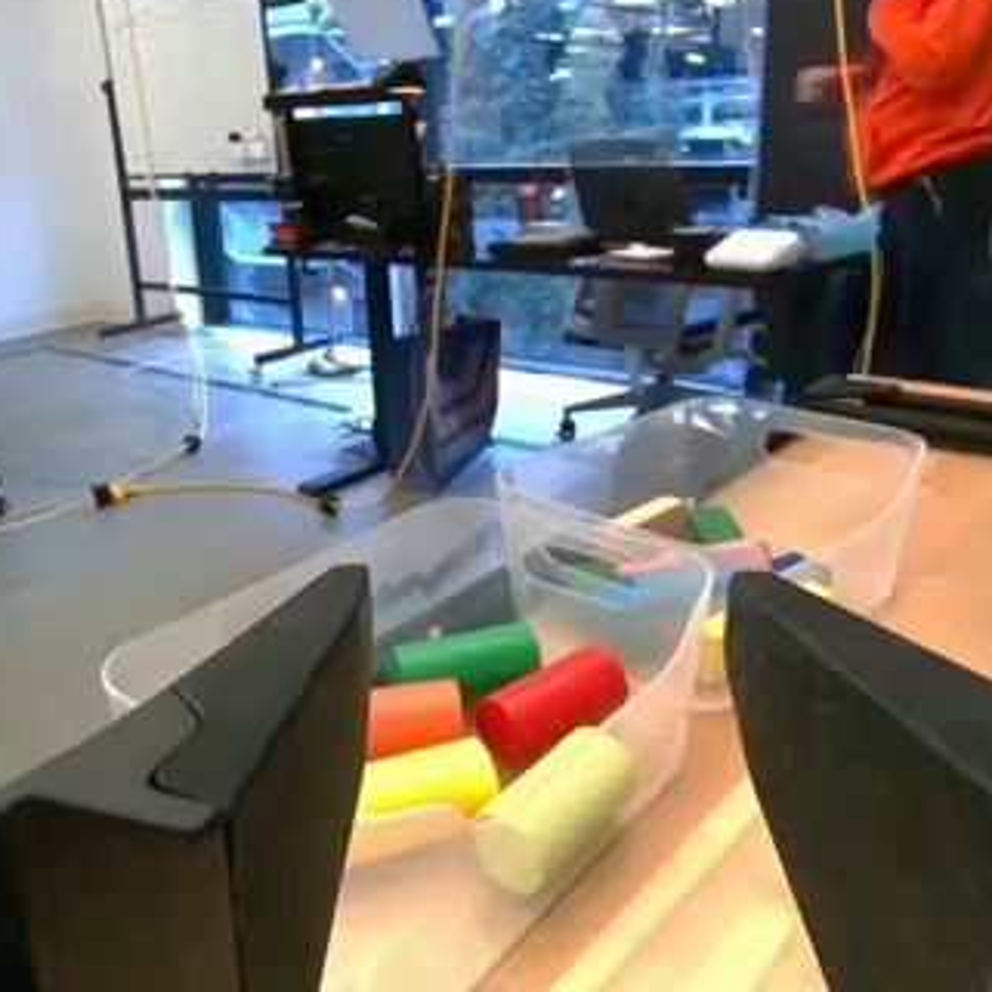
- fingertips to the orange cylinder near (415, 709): 28 cm
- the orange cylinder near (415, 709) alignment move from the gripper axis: left 2 cm, down 17 cm
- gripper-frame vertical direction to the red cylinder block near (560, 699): down
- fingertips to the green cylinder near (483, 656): 31 cm
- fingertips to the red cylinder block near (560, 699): 29 cm
